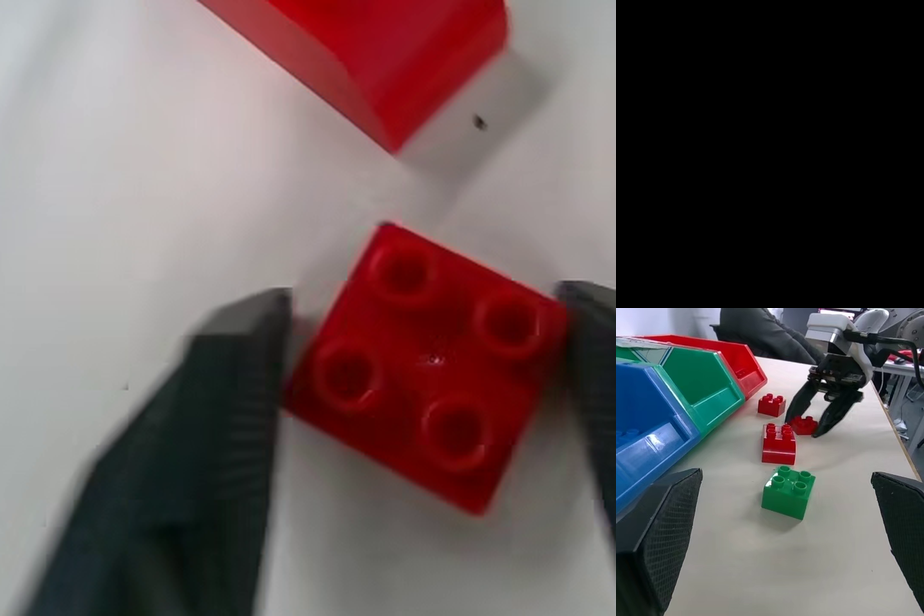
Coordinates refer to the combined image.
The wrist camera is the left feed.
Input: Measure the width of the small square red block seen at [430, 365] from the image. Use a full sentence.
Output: The real width of the small square red block seen at [430, 365] is roughly 0.031 m.
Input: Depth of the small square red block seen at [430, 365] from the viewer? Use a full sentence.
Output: The photo places the small square red block seen at [430, 365] at a depth of 0.092 m.
